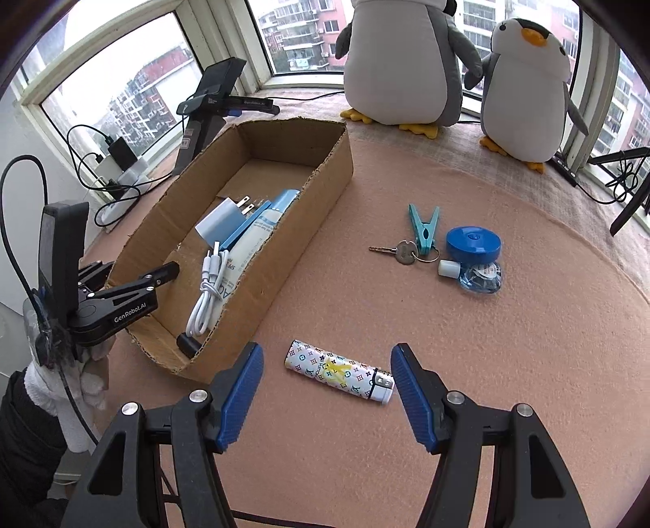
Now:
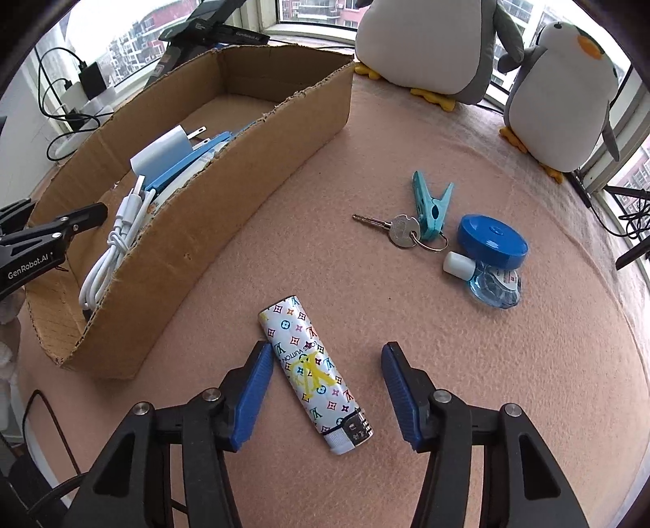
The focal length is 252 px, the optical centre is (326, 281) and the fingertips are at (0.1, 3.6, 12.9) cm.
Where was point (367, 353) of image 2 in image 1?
[391, 339]
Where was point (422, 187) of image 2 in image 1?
[415, 216]
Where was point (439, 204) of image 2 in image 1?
[428, 227]
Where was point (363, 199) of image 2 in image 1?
[375, 234]
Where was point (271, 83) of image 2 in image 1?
[289, 149]
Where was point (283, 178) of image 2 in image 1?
[316, 229]
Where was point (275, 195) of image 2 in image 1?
[313, 242]
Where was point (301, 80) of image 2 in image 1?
[311, 144]
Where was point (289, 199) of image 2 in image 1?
[323, 243]
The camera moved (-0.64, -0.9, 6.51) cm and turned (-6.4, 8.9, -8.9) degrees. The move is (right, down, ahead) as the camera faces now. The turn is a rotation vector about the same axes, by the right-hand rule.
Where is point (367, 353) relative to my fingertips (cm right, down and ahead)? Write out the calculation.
Same point in image 1: (391, 339)
Lens distortion: small
Without the rotation = (391, 339) rotated by (6.4, -8.9, 8.9) degrees = (343, 315)
Disparity in y = 315 − 353 = -38 px
Pixels from centre = 315 − 281 = 34 px
Depth = (focal length × move down − pixels from centre × move ahead) / disparity = (252 × (-0.9) − 34 × 6.51) / (-38) = (-226.8 − 221.34) / (-38) = -448.14 / (-38) = 11.8 cm
Right of the camera ≈ 2.0 cm
Down from the camera ≈ 3.5 cm
Offset = (right, down, depth) − fingertips = (2.0, 3.5, 11.8) − (0.1, 3.6, 12.9) = (1.9, -0.1, -1.1) cm
If I closed now, would that point be between the fingertips? yes
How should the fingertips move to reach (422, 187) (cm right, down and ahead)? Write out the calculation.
Same point in image 1: (415, 216)
Lens distortion: significant, but it mostly cancels in the depth
Without the rotation = (415, 216) rotated by (6.4, -8.9, 8.9) degrees = (386, 200)
Disparity in x = 386 − 422 = -36 px
Pixels from centre = 386 − 326 = 60 px
Depth = (focal length × move right − pixels from centre × move ahead) / disparity = (252 × (-0.64) − 60 × 6.51) / (-36) = (-161.28 − 390.6) / (-36) = -551.88 / (-36) = 15.3 cm
Right of the camera ≈ 6.5 cm
Down from the camera ≈ -6.4 cm
Offset = (right, down, depth) − fingertips = (6.5, -6.4, 15.3) − (0.1, 3.6, 12.9) = (6.4, -10.0, 2.4) cm
If I closed now, would that point be between the fingertips? no
